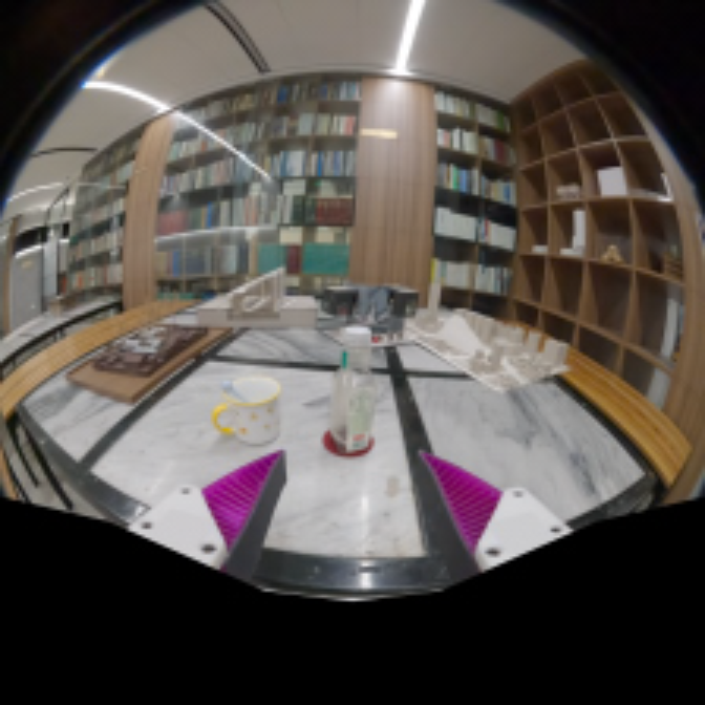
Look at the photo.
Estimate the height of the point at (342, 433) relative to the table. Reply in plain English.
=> It's 4.7 cm up.
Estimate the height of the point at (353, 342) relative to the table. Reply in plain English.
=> It's 19.2 cm up.
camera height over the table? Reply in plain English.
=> The camera is at 31.2 cm.
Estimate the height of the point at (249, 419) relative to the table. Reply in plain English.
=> Its height is 5.8 cm.
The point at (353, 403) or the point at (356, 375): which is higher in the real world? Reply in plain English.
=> It's the point at (356, 375).
